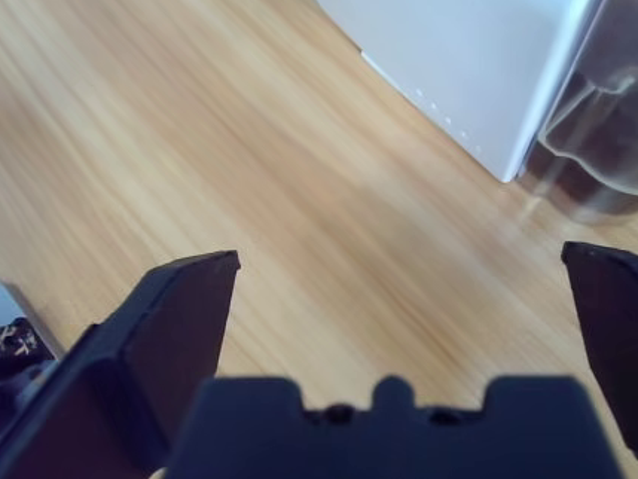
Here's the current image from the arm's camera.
Of the point at (555, 43) and the point at (531, 92), the camera is closer to the point at (555, 43).
In this image, the depth of the point at (561, 30) is roughly 122 millimeters.
The point at (95, 267) sits 315 millimeters from the camera.
When the point at (433, 89) and the point at (45, 150) are compared by distance to the camera, the closer is the point at (433, 89).
The point at (335, 174) lies at a distance from the point at (433, 89) of about 80 millimeters.
